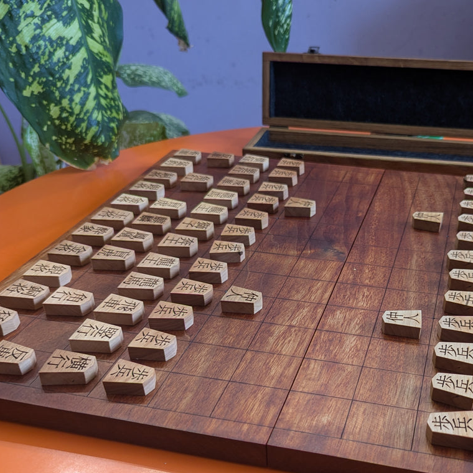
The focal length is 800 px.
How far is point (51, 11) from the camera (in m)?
0.484
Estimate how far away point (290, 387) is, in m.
0.378
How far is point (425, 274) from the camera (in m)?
0.466
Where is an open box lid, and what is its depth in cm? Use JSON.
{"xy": [405, 95], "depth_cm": 65.9}
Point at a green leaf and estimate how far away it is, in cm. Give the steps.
Position in the image: (150, 77)
Edges: (116, 68), (187, 90)
Span in the image = √((187 - 116)² + (90 - 68)²) = 74 px
Real span ≈ 7.2 cm
Distance from the camera = focal length · real span / span in the image = 800 · 7.2 / 74 = 77.8 cm
